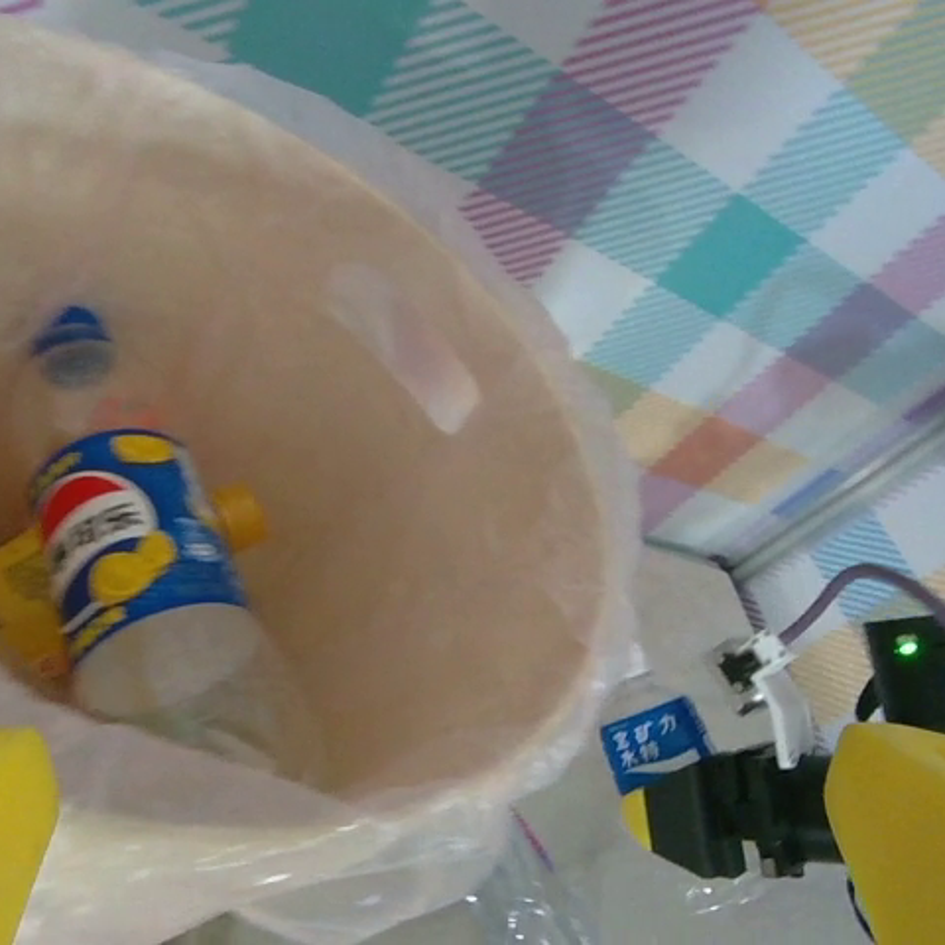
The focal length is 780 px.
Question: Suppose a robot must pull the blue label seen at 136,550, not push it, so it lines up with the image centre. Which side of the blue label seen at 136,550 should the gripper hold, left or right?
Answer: right

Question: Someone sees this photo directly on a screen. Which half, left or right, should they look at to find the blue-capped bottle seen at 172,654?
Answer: left

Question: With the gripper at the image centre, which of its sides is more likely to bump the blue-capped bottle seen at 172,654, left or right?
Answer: left

